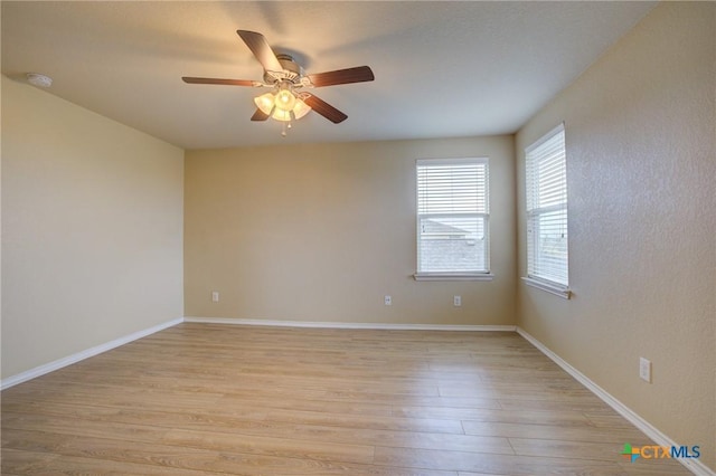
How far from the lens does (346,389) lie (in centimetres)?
222

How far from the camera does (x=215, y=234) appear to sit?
398 cm

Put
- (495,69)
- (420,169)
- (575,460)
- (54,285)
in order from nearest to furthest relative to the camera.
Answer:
(575,460) → (495,69) → (54,285) → (420,169)

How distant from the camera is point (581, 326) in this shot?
2299 mm

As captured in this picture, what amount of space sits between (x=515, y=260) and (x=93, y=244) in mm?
4584

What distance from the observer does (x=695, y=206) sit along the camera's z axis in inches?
55.3

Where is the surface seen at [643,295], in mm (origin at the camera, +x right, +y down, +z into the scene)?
(1678, 338, 1703)

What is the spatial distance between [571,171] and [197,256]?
4380mm

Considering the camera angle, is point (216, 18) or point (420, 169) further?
point (420, 169)

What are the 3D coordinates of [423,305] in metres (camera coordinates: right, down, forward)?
(0.82, 0.85, 3.64)

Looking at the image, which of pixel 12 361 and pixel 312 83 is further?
pixel 12 361

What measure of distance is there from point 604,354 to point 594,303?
1.16ft

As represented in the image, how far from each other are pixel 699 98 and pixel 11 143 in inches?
173

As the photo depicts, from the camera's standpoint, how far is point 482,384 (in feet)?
7.39

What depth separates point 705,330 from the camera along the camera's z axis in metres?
1.36

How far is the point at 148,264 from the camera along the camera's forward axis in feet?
11.5

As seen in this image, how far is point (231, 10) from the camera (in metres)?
1.58

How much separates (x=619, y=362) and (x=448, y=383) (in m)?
1.12

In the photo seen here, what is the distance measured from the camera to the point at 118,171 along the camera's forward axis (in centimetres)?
314

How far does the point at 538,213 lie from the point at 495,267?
0.85m

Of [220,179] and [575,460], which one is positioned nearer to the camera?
[575,460]

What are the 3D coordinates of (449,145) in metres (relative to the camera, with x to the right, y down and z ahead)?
(1.13, -1.15, 3.60)

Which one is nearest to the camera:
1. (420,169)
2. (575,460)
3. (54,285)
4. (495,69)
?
(575,460)
